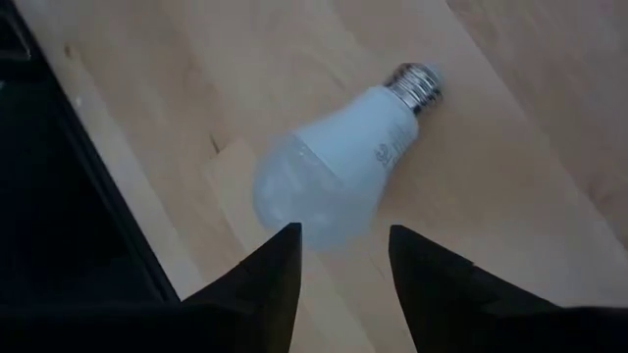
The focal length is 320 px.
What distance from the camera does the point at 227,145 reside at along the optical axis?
19.6 centimetres

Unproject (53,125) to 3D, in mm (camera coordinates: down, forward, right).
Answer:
(-42, 251, -209)

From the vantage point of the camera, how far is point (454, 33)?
14.5cm

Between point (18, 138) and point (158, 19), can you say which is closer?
point (158, 19)

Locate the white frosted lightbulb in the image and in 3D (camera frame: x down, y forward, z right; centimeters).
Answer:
[329, 176], at (-0.1, 12.3, 0.4)

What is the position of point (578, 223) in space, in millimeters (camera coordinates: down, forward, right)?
(19, 134, 110)

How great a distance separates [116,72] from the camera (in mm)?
226

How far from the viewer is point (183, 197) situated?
0.701ft

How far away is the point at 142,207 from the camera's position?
0.229 metres

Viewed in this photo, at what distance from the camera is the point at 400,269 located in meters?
0.093

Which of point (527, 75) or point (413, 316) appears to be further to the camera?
point (527, 75)

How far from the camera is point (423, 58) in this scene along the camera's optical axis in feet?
0.492

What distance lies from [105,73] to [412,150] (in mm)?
222

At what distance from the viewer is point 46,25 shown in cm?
24.5

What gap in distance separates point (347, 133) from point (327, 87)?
5.2cm

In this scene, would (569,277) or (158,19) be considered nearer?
(569,277)

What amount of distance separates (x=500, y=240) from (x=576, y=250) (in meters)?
0.029

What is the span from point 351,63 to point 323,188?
0.075 metres
